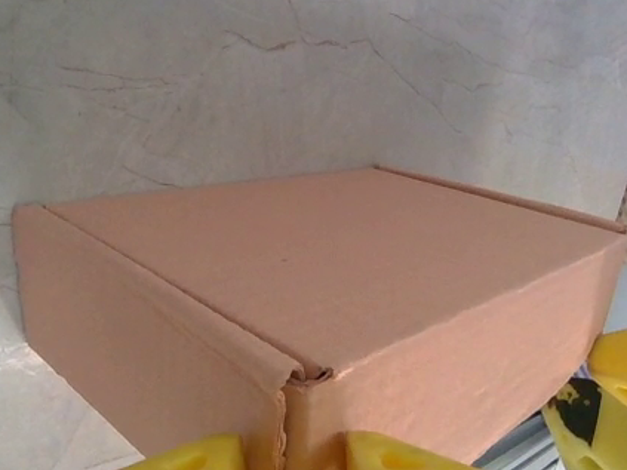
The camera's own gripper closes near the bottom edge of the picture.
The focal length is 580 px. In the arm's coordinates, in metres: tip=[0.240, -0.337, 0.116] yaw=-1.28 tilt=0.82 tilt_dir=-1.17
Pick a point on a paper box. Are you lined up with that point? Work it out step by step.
Paper box: at (340, 272)
Spot straight below the gripper: (211, 410)
Error right in the image ≈ 0.039 m
Error up in the image ≈ 0.014 m
Image right, in the arm's axes = (cos(yaw), sin(yaw)) = (cos(-1.28), sin(-1.28)) = (0.287, -0.958)
Image up, in the arm's axes = (-sin(yaw), cos(yaw)) = (0.958, 0.287)
Move = error right × image right + error up × image up = 0.039 × (0.287, -0.958) + 0.014 × (0.958, 0.287) = (0.025, -0.033) m
New position = tip + move = (0.240, -0.337) + (0.025, -0.033) = (0.265, -0.370) m
Length of the move = √(0.025² + (-0.033)²) = 0.041 m
Lined up (within 0.02 m)? 0.041 ≥ 0.02, so no
